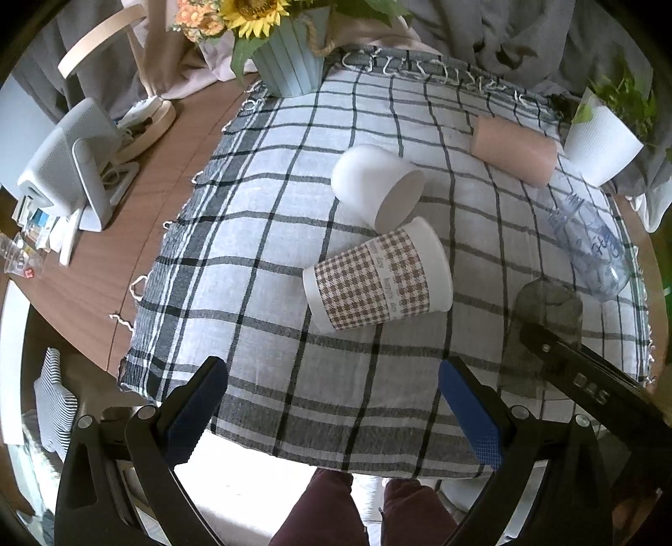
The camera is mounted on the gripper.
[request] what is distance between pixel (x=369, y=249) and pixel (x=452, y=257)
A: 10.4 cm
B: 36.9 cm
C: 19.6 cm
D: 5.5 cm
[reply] A
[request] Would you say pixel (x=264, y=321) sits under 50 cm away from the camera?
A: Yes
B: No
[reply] A
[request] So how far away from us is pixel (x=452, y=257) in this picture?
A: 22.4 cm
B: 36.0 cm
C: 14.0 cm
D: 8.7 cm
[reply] A
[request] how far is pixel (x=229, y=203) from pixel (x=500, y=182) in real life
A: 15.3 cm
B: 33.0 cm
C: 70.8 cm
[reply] B
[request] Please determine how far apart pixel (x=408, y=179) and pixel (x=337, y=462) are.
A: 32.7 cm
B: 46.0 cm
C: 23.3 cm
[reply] C
